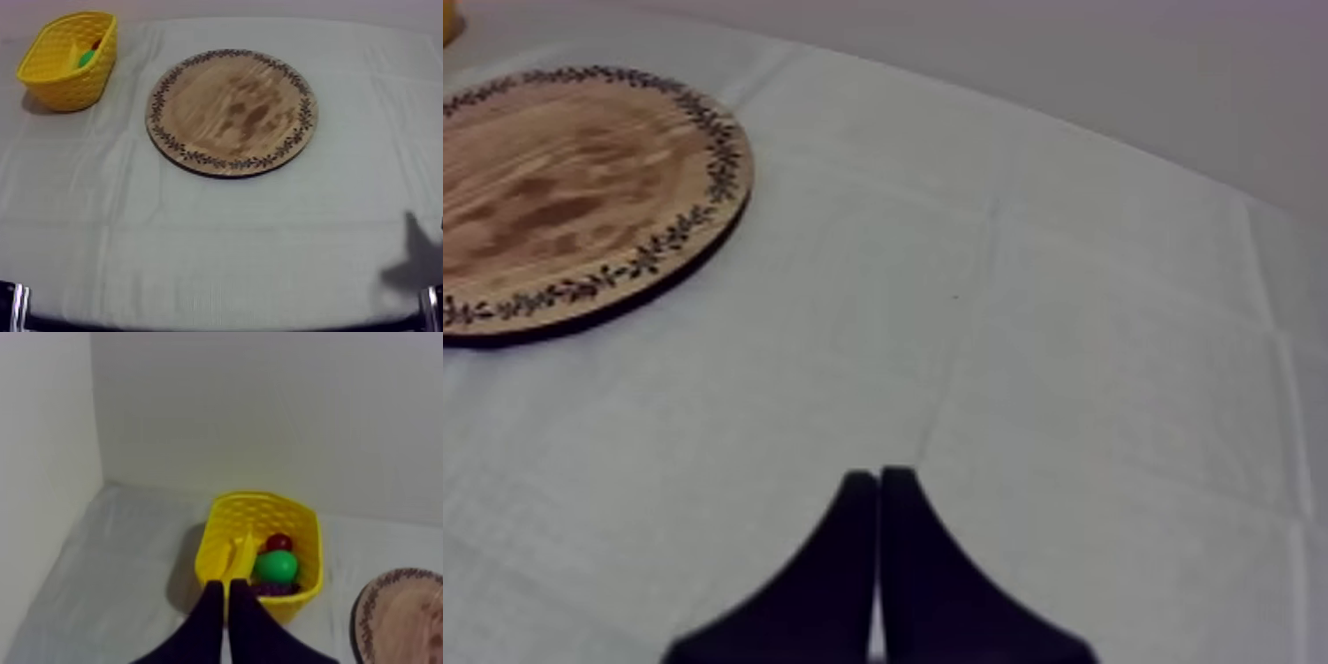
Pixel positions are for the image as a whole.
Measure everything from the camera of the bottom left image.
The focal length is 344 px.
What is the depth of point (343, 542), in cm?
70.3
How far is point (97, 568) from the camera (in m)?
0.614
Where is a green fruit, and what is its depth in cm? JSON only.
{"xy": [275, 567], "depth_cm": 57.3}
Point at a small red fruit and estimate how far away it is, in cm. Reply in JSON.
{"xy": [278, 543], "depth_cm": 63.2}
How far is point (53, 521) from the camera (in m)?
0.596
